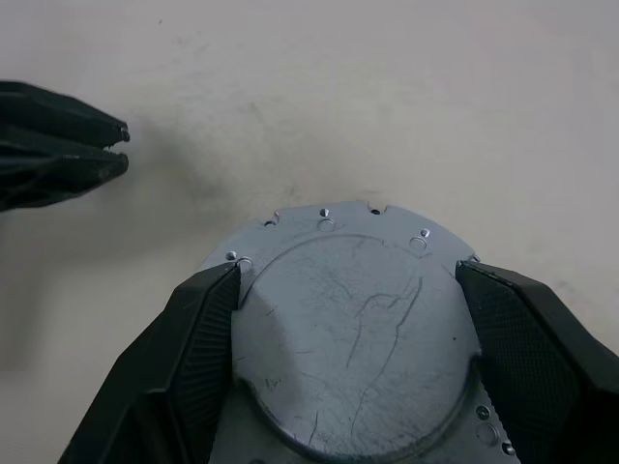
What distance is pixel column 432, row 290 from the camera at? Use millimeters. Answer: 96
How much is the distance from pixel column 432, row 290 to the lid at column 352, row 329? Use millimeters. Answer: 23
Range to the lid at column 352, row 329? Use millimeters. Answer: 89
